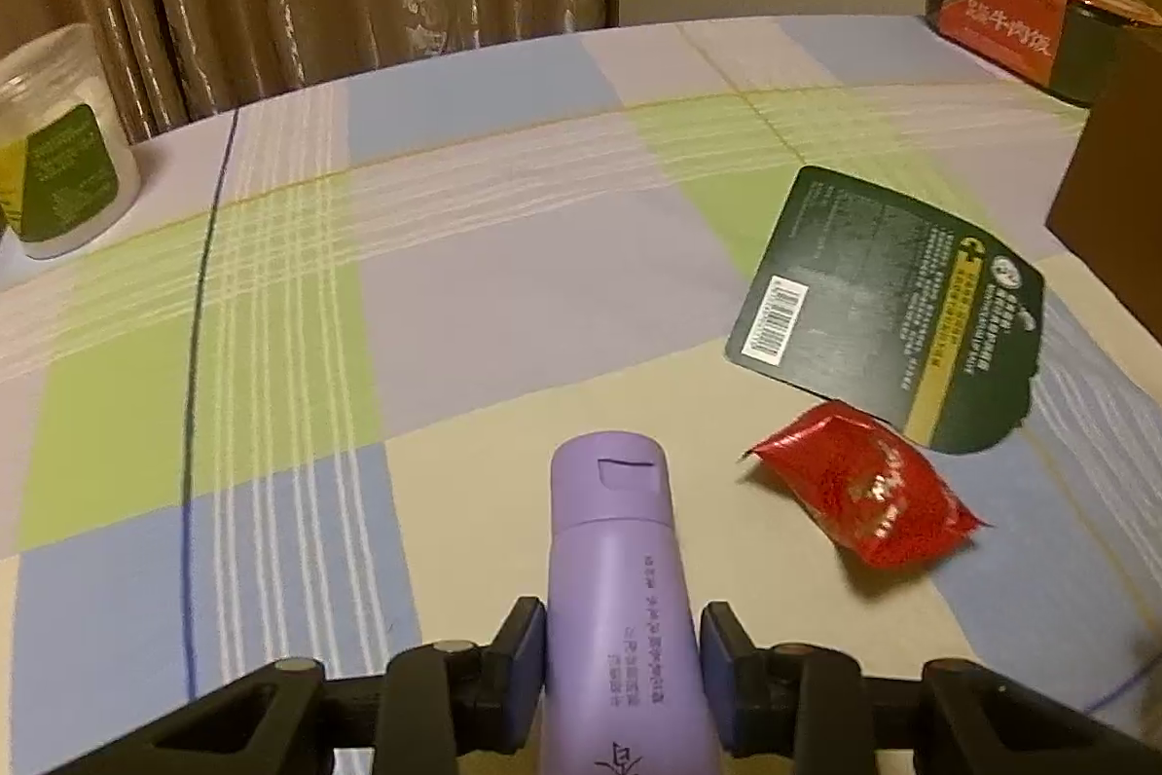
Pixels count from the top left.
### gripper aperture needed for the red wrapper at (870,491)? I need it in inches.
About 1.4 inches

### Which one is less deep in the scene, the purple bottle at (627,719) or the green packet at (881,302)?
The purple bottle

